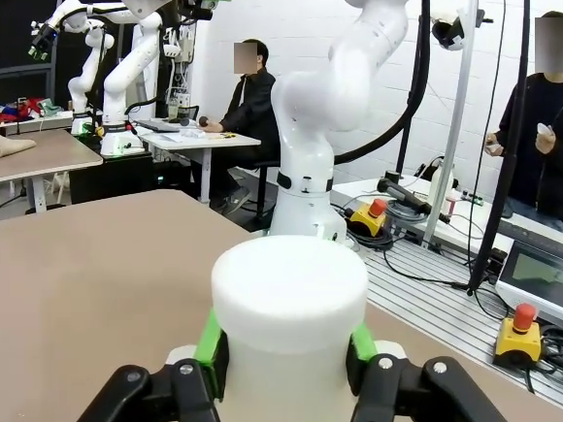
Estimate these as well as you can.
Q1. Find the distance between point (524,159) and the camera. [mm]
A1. Estimated at 1274 millimeters.

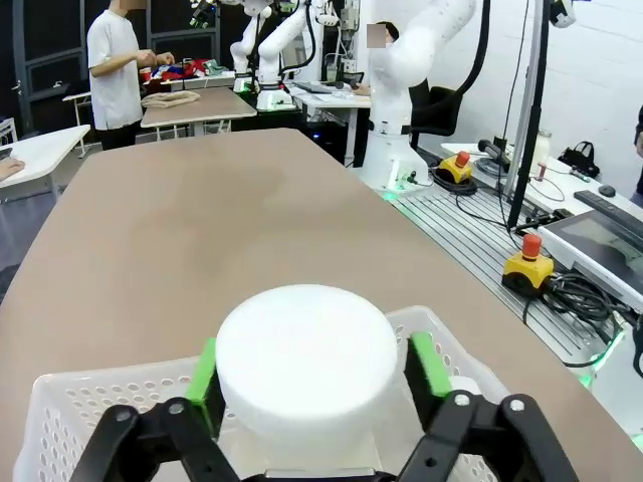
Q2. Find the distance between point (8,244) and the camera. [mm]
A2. Estimated at 2049 millimeters.

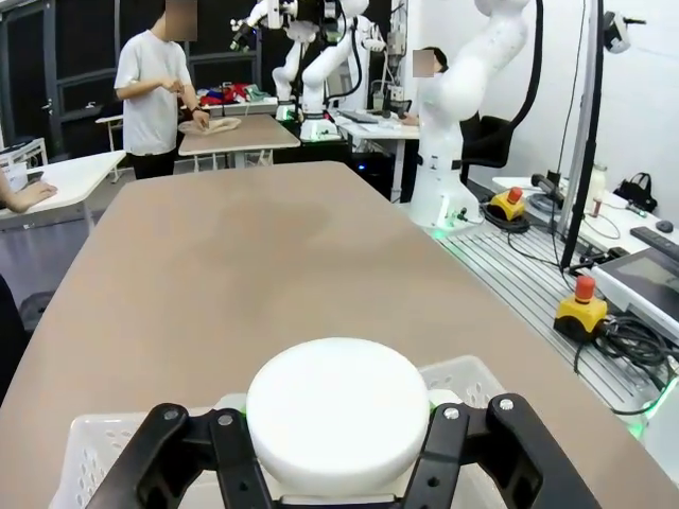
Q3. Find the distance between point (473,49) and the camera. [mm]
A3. Estimated at 763 millimeters.

